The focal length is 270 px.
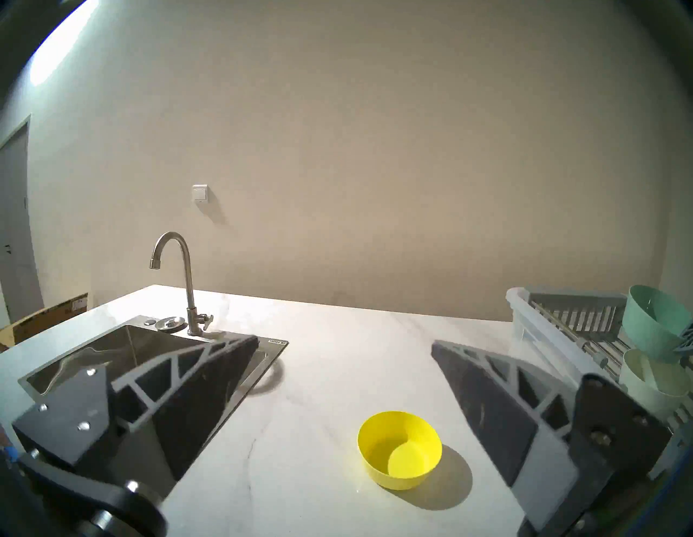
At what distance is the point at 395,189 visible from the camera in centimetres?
104.4

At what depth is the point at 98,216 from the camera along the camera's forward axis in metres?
1.30

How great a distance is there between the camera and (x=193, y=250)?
49.46 inches

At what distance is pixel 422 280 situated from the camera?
111.9cm

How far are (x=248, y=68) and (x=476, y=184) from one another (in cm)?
105.7

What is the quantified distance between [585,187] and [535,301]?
89.9 cm

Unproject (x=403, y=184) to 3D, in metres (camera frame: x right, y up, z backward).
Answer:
(0.236, 0.329, -1.035)

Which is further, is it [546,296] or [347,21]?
[347,21]

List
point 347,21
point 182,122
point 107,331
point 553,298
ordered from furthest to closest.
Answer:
point 182,122 > point 347,21 > point 107,331 > point 553,298

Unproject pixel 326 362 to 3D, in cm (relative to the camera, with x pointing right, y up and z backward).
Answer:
(-4.1, -22.1, -60.3)

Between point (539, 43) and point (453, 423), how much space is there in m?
1.34

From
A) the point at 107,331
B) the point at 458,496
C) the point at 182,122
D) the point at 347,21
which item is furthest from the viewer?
the point at 182,122

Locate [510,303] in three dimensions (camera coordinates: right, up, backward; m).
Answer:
(0.275, -0.060, -0.414)

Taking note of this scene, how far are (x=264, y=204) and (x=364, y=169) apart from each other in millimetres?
458

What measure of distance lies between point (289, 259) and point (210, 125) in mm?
698

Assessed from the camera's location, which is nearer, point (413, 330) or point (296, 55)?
point (413, 330)

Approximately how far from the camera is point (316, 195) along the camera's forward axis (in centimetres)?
109.7

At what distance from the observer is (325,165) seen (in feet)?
3.48

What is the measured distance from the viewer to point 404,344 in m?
0.69

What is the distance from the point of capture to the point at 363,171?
1.05 metres

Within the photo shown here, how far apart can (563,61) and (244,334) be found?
1.53m

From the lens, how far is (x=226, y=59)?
998 mm

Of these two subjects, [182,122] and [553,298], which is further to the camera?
[182,122]
